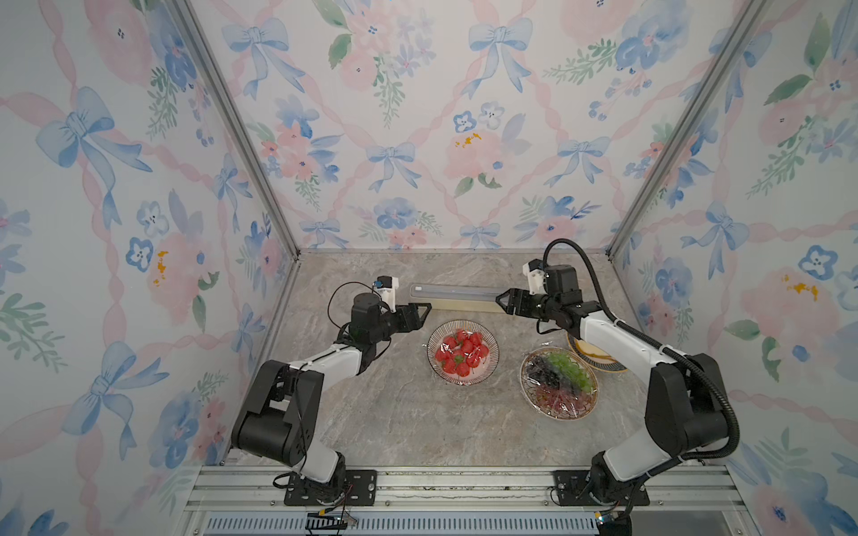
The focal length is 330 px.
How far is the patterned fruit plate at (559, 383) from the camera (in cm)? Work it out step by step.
Actual size: about 20.2 cm
Edge pixels: (559, 346), (559, 420)
Apparent size = 420 - 346 = 74 px
Distance from the camera = focal length * actual size / apparent size = 330 * 20.2 / 74 = 90.1 cm
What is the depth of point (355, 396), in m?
0.893
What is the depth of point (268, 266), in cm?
111.3
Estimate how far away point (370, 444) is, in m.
0.821
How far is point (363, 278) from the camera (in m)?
1.154
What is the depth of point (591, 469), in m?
0.686
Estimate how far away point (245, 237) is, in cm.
97.3
